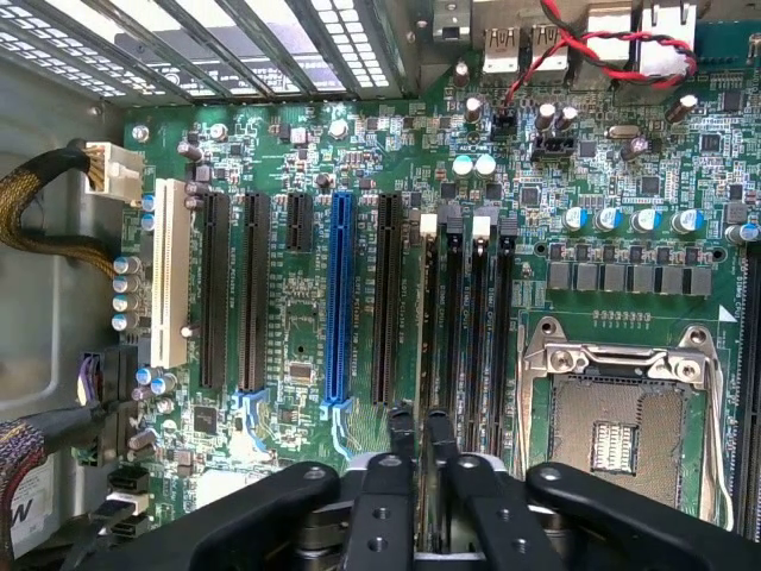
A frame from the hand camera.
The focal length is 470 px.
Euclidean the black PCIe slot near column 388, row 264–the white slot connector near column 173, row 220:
0.099 meters
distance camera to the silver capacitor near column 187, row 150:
0.211 meters
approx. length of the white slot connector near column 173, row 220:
0.084 meters
